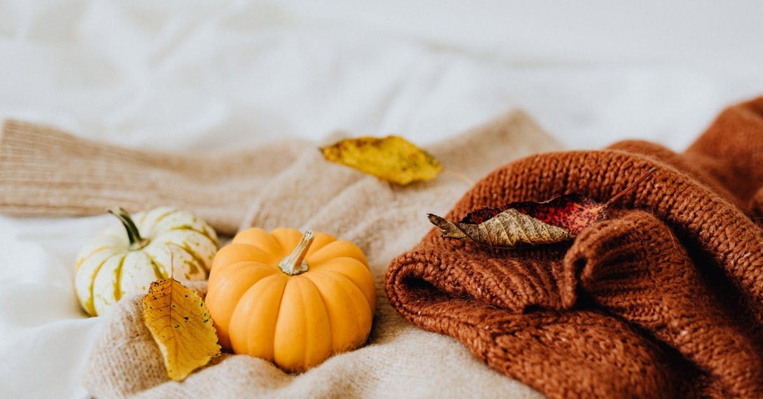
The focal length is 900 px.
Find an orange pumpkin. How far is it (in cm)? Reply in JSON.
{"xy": [290, 296], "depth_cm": 42.4}
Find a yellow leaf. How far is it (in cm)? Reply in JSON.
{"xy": [384, 159], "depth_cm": 58.5}
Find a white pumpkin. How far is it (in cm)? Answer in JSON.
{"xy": [142, 256], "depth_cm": 49.3}
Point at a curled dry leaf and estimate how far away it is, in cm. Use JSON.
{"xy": [530, 221], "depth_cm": 41.7}
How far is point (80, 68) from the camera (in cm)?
76.6
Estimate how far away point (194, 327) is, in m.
0.424
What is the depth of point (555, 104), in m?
0.801
